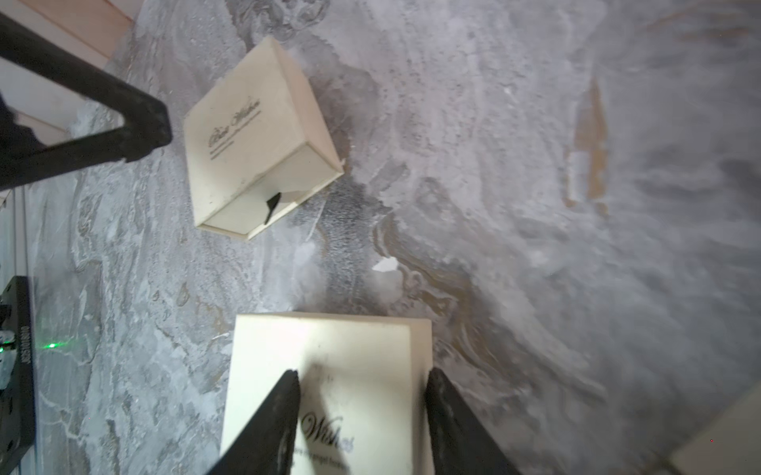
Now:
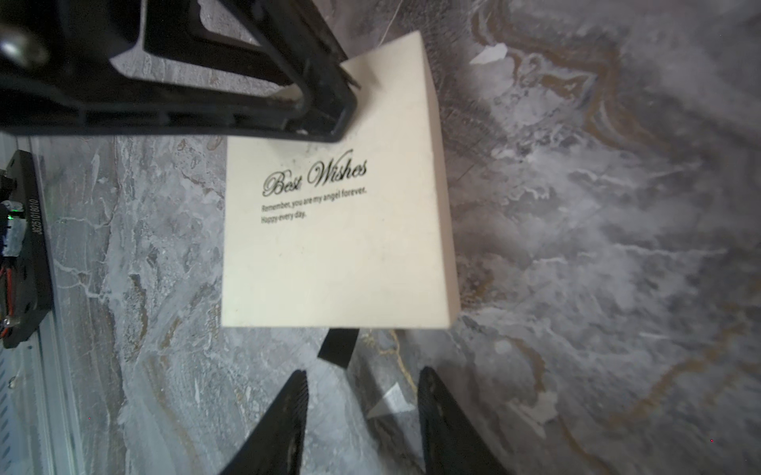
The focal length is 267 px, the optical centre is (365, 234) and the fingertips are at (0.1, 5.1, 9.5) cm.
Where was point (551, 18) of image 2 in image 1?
[426, 243]
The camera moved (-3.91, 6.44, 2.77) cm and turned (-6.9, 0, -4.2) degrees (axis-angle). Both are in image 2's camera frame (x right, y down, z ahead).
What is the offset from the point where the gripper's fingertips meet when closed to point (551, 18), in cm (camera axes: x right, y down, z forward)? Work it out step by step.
In image 1: (426, 243)
Lens distortion: small
Without the rotation = (426, 243) rotated by (6.9, 0, 4.2) degrees = (426, 215)
Shift in y = 215 − 18 = 197 px
Pixels from centre = 215 − 234 = -19 px
Depth = (focal length × move down − pixels from centre × move ahead) / shift = (267 × 6.44 − (-19) × 2.77) / 197 = (1719.48 − (-52.63)) / 197 = 1772.11 / 197 = 9.0 cm
Right of the camera ≈ 6.3 cm
Down from the camera ≈ -6.8 cm
Offset = (right, down, depth) − fingertips = (6.3, -6.8, 9.0) − (0.1, 5.1, 9.5) = (6.2, -11.9, -0.5) cm
Between the fingers? no
